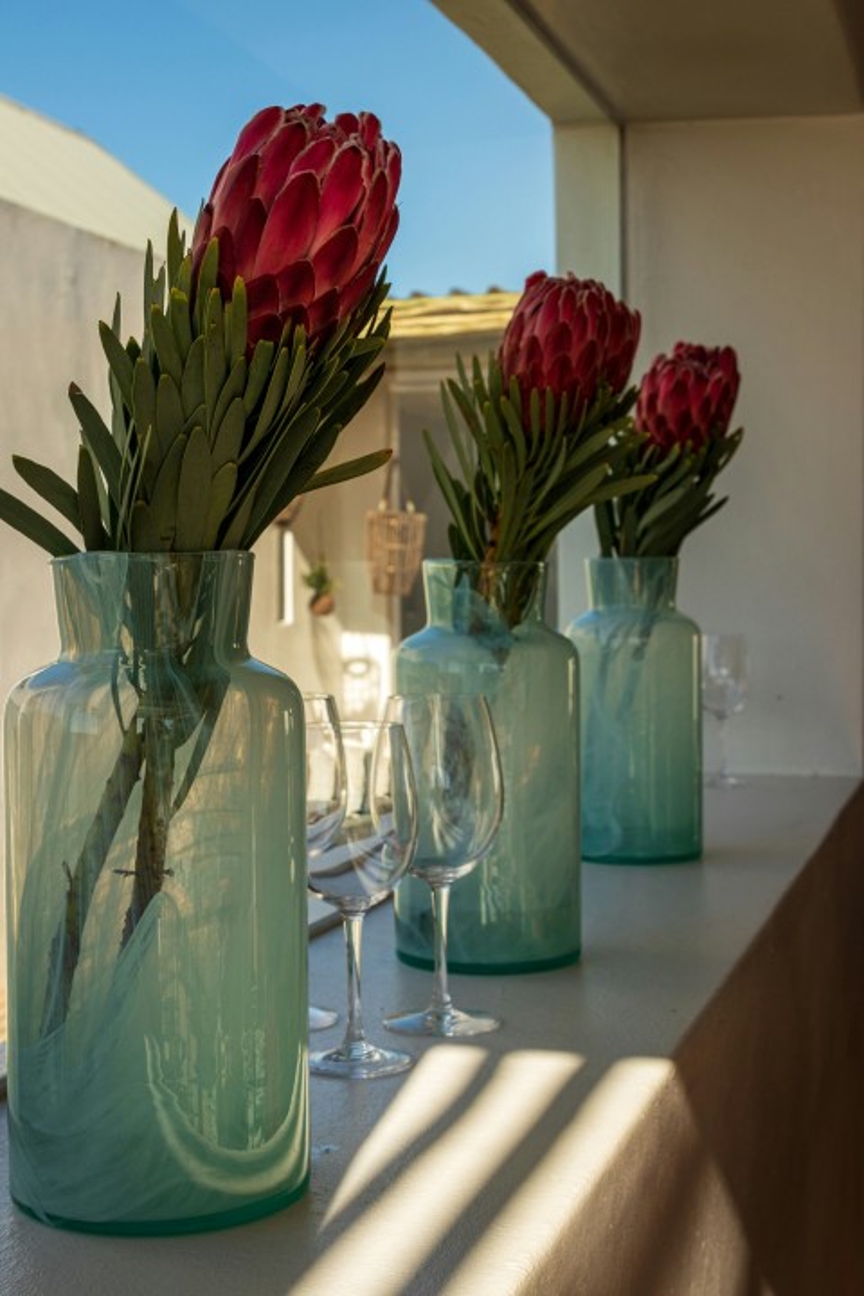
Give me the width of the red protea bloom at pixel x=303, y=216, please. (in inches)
Roughly 3.6 inches.
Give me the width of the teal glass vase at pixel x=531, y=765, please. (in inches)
Roughly 5.4 inches.
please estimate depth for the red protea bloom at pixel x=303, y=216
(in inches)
Around 49.3 inches.
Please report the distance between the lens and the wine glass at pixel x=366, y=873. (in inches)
Depth: 59.9 inches.
